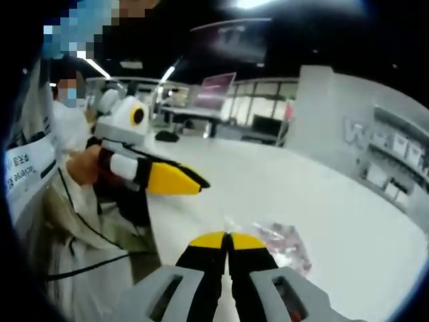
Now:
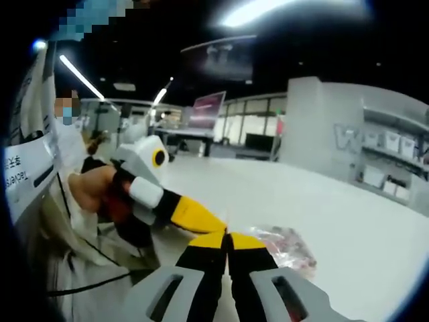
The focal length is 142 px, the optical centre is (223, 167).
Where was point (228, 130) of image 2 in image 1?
[236, 110]
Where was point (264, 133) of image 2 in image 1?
[272, 116]
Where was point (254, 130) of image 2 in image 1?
[262, 112]
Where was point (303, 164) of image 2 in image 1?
[308, 152]
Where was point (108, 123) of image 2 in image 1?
hidden
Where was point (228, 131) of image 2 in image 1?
[236, 112]
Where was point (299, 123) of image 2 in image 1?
[308, 110]
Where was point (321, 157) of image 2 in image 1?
[327, 147]
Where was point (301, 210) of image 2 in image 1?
[304, 205]
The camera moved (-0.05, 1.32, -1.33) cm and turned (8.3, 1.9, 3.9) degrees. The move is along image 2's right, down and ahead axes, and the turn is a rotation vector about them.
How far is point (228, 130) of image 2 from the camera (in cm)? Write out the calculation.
Match in image 1: (236, 110)
Lens distortion: small
Corrected for the turn = (236, 110) rotated by (-8.3, -1.9, -3.9) degrees = (228, 132)
Parallax in y = 132 - 130 = 2 px, too small to triangulate
Depth by eye ≈ 504.1 cm
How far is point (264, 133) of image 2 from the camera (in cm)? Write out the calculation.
Match in image 1: (272, 116)
Lens distortion: too large to triangulate
Depth by eye ≈ 394.9 cm
